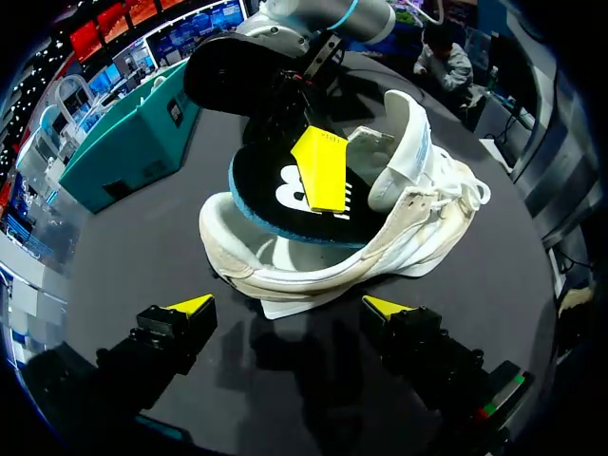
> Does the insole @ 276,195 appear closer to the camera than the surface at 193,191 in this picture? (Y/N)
Y
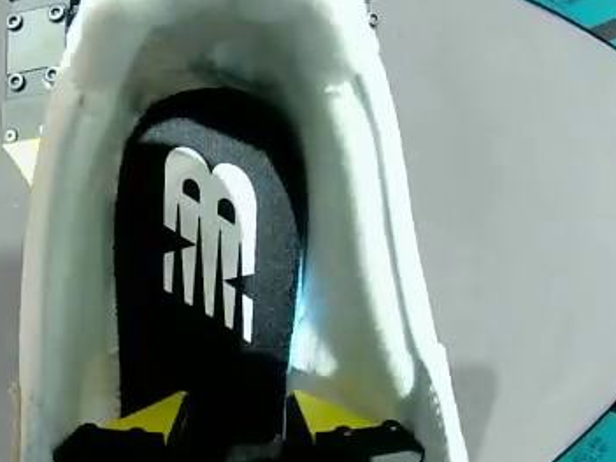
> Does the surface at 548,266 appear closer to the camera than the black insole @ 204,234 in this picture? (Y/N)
N
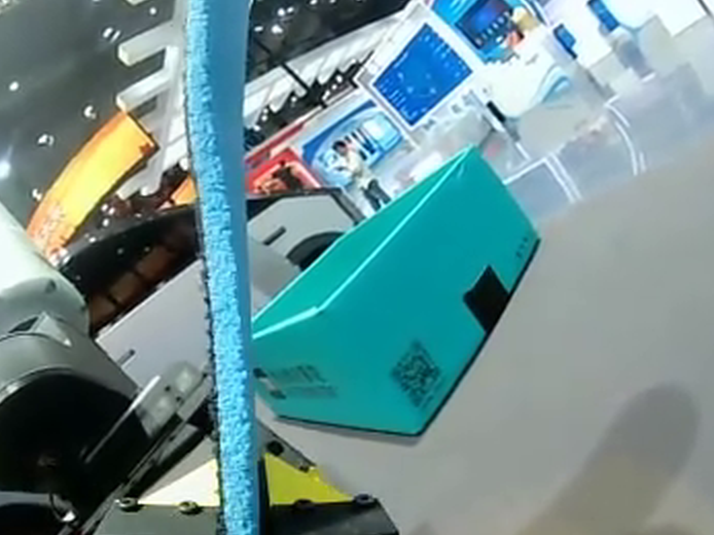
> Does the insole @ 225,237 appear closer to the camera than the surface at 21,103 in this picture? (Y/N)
Y
